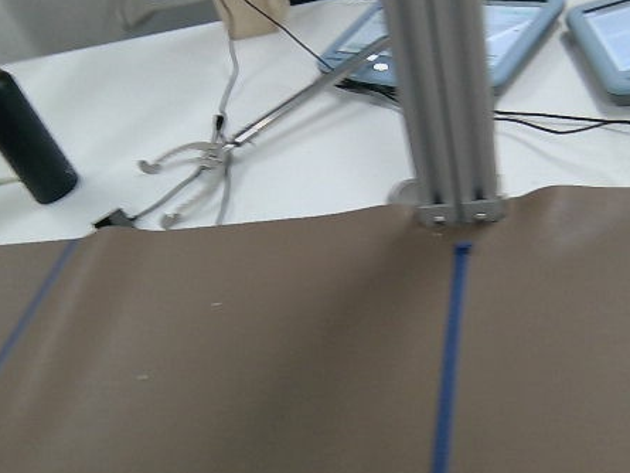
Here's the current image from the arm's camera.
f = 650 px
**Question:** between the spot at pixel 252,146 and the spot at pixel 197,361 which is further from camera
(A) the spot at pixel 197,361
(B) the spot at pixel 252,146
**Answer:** B

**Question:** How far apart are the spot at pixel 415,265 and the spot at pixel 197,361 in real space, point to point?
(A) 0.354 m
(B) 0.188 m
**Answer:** B

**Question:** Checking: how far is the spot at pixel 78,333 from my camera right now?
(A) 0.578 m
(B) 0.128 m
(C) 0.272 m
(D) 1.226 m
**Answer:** A

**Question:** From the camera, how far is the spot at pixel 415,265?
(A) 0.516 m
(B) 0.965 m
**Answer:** A

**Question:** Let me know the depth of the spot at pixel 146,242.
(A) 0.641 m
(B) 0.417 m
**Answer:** A

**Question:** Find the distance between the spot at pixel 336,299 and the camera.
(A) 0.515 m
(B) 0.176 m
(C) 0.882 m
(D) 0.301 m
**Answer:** A

